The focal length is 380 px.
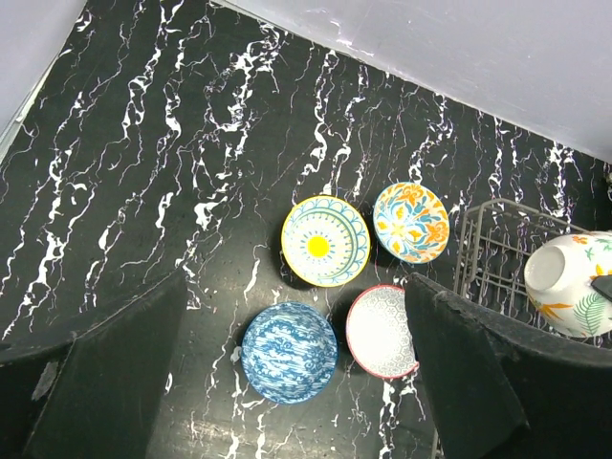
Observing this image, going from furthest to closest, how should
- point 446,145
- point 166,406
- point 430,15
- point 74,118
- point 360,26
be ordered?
point 446,145, point 360,26, point 430,15, point 74,118, point 166,406

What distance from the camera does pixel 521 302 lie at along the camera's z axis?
61.5cm

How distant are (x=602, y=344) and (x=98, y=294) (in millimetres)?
800

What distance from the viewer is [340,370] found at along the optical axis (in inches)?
20.28

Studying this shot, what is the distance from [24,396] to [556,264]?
458 mm

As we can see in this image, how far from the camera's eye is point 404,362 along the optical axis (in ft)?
1.613

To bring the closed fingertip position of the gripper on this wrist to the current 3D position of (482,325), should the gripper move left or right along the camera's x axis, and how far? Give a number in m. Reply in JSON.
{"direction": "right", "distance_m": 0.046}

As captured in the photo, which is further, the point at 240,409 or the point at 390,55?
the point at 390,55

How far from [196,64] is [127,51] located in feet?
0.324

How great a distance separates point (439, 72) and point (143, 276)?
0.582 m

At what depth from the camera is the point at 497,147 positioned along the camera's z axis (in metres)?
0.683

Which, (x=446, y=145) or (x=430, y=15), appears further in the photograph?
(x=446, y=145)

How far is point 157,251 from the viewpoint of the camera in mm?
492

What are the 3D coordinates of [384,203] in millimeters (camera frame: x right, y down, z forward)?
(128, -43, 561)

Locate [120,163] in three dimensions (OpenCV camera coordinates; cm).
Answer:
(-24.3, -9.2, 50.5)

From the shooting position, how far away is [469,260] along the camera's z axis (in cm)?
60.1

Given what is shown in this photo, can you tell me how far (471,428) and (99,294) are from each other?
47.2 cm

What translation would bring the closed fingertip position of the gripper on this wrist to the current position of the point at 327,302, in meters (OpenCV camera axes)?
(0.042, 0.081, 0.384)

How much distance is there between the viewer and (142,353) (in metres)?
0.108

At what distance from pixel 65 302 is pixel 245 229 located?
240 millimetres

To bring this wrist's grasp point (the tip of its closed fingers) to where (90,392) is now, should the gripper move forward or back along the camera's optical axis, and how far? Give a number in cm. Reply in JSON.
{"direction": "back", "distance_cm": 6.8}

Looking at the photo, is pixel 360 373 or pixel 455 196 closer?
pixel 360 373

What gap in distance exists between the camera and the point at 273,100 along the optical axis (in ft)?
1.928

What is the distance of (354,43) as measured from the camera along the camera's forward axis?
25.13 inches

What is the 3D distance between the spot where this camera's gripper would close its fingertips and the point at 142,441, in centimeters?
7.4

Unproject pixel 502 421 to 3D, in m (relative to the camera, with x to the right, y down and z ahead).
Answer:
(0.042, 0.039, 0.076)

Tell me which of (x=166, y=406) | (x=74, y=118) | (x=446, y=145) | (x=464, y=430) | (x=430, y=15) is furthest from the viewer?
(x=446, y=145)
